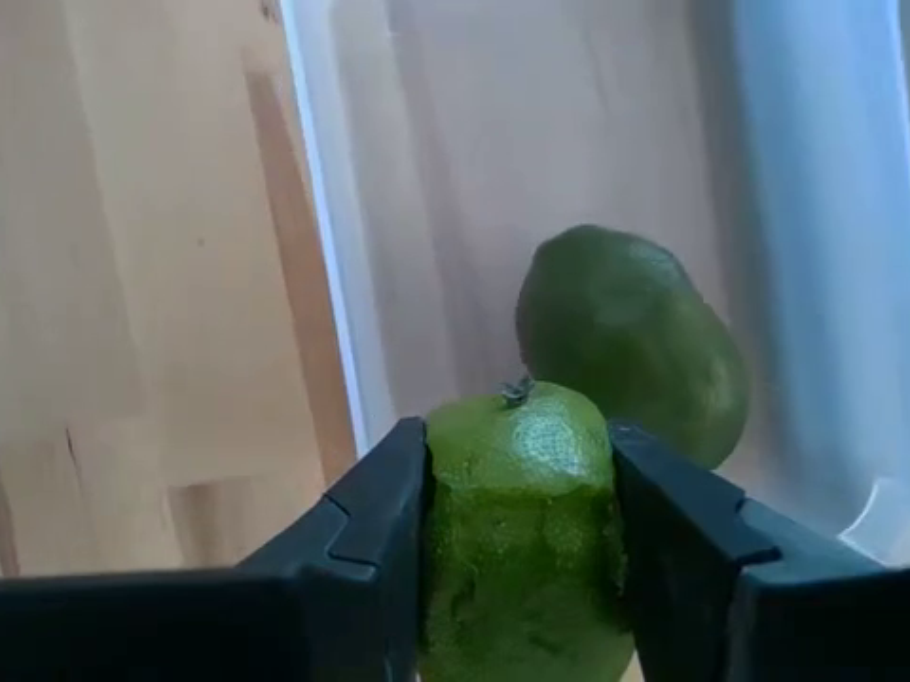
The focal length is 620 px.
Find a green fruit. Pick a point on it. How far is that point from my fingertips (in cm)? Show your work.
Where the fingertips would meet: pixel (532, 448), depth ~ 10.9 cm
Green fruit: pixel (622, 334), depth ~ 14.2 cm
Ahead = object depth - fingertip depth = 14.2 - 10.9 = 3.3 cm
Right of the fingertips ~ 2.4 cm
Down from the fingertips ~ -2.0 cm
Distance = sqrt(ahead**2 + right**2 + down**2) = sqrt(3.3**2 + 2.4**2 + (-2.0)**2) = 4.5 cm
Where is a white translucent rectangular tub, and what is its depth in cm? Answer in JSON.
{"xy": [691, 122], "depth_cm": 18.9}
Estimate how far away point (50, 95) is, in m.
0.17
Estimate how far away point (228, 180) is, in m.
0.17
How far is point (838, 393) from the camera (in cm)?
19.1
